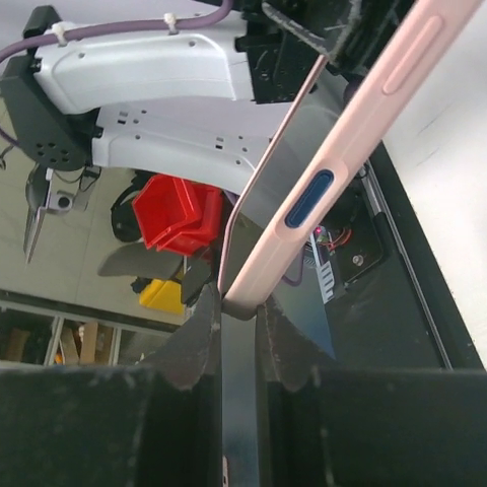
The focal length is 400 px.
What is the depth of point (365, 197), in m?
0.53
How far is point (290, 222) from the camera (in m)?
0.11
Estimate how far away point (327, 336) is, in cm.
51.4
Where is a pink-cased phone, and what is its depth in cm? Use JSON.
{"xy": [432, 24], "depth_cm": 8.4}
